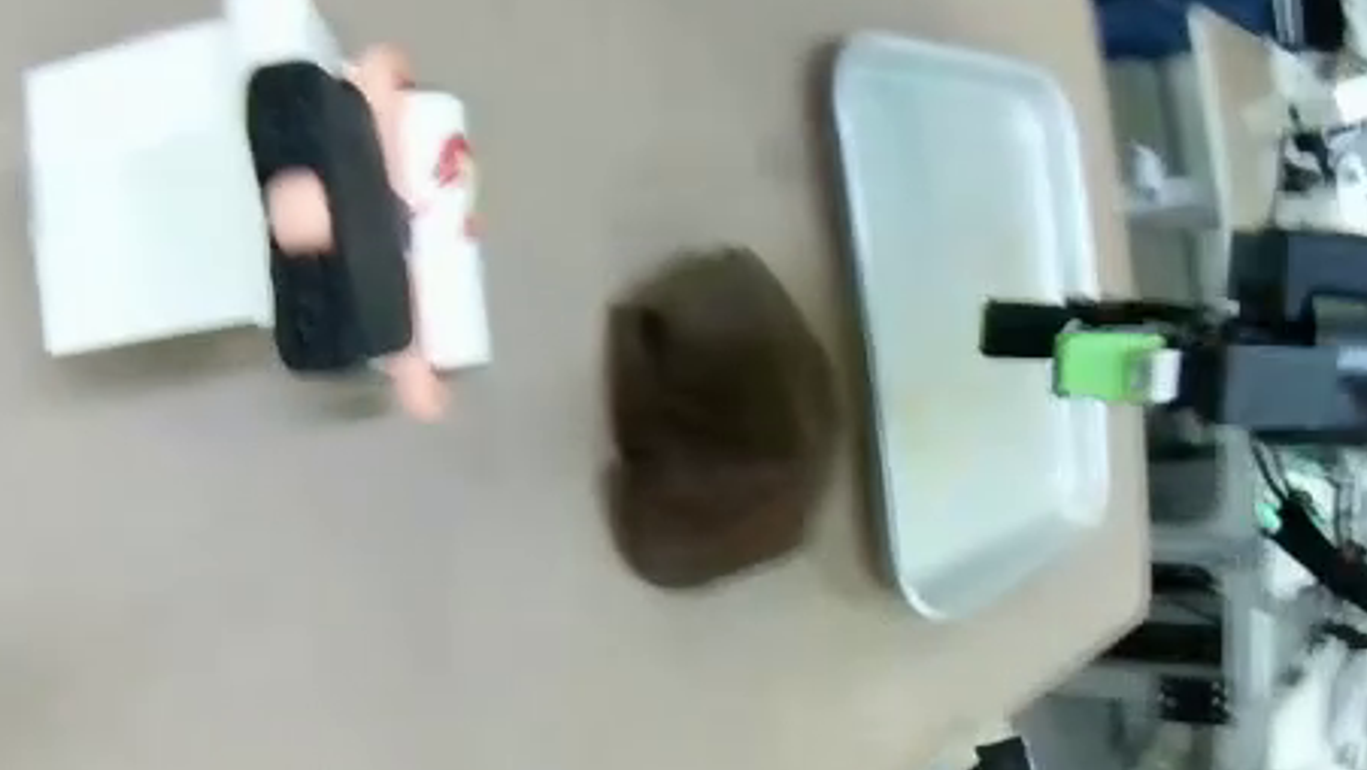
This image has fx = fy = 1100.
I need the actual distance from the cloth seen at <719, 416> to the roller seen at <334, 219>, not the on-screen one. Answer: 28.4 centimeters
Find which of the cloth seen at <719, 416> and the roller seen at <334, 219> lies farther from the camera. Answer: the cloth
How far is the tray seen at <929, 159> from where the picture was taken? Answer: 68.4 centimeters
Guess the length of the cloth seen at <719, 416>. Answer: 16.5 centimeters
